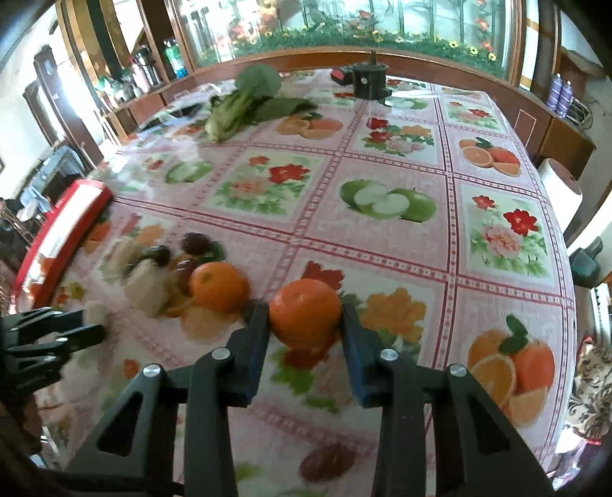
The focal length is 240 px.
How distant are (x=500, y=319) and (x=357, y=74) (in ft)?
1.24

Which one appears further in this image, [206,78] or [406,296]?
[206,78]

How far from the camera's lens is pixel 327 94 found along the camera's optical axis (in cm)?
34.5

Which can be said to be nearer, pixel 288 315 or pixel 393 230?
pixel 288 315

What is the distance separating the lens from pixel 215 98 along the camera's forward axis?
29.2cm

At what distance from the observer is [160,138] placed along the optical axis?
0.36m

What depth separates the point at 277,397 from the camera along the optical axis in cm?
12.0

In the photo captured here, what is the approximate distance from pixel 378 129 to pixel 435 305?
0.23 m

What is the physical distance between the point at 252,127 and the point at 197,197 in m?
0.15

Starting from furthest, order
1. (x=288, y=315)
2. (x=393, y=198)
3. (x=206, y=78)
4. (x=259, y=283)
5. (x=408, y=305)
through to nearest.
(x=206, y=78), (x=393, y=198), (x=259, y=283), (x=408, y=305), (x=288, y=315)

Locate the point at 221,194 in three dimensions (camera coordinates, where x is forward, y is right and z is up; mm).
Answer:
(222, -82, 58)

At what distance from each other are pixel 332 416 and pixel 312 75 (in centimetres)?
56.7

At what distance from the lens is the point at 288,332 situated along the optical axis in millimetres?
100

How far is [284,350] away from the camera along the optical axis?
136 mm

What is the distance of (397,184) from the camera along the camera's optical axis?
19.8 centimetres

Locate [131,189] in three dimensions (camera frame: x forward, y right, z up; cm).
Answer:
(27.5, -25.8, 9.3)

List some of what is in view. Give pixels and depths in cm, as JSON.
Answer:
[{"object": "orange", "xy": [305, 312], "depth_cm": 9.8}]

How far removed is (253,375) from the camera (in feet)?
0.23
